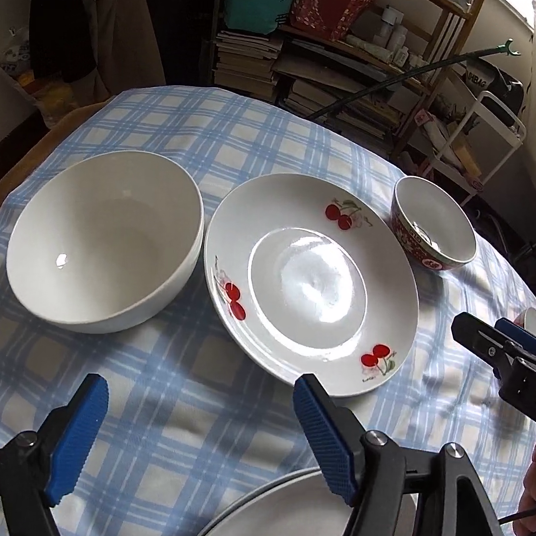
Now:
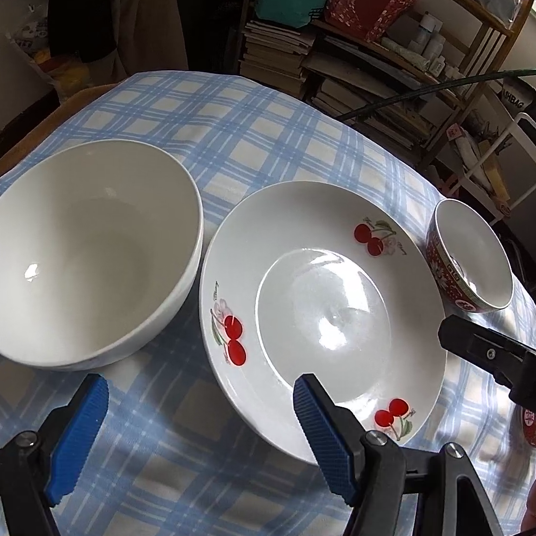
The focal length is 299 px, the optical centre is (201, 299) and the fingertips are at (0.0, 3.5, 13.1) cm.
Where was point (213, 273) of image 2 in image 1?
[213, 249]
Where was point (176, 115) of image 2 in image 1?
[165, 128]
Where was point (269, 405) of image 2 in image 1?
[271, 349]
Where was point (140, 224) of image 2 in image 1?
[150, 217]
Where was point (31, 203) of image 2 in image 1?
[56, 206]
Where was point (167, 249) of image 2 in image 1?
[175, 234]
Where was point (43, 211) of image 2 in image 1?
[66, 212]
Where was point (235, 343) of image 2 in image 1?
[236, 303]
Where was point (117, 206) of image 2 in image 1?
[130, 204]
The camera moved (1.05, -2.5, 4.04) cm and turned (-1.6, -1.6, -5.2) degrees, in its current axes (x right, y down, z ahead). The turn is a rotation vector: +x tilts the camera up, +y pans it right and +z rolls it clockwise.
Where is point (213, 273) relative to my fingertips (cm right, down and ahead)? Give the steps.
In image 1: (213, 249)
Lens distortion: small
With the camera's turn undone = (213, 249) rotated by (1.6, 1.6, 5.2) degrees = (226, 242)
Disparity in y = 242 - 273 = -31 px
Pixels from centre = 242 - 299 = -57 px
Depth = (focal length · move down - pixels from centre · move ahead) / disparity = (299 · (-2.5) - (-57) · 4.04) / (-31) = (-747.5 - (-230.28)) / (-31) = -517.22 / (-31) = 16.7 cm
Right of the camera = (x - centre x) · depth / focal length = (213 - 201) · 16.7 / 299 = 0.7 cm
Down from the camera = (y - centre y) · depth / focal length = (273 - 299) · 16.7 / 299 = -1.5 cm
From the fingertips = (right, down, depth) - fingertips = (0.7, -1.5, 16.7) - (0.0, 3.5, 13.1) = (0.7, -5.0, 3.6) cm
If I closed now, would that point be between the fingertips? no
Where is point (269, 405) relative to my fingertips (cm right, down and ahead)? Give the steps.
In image 1: (271, 349)
Lens distortion: too large to triangulate
Depth ≈ 15.2 cm
Right of the camera ≈ 3.7 cm
Down from the camera ≈ 5.7 cm
From the fingertips = (right, down, depth) - fingertips = (3.7, 5.7, 15.2) - (0.0, 3.5, 13.1) = (3.7, 2.2, 2.1) cm
If I closed now, would that point be between the fingertips? no
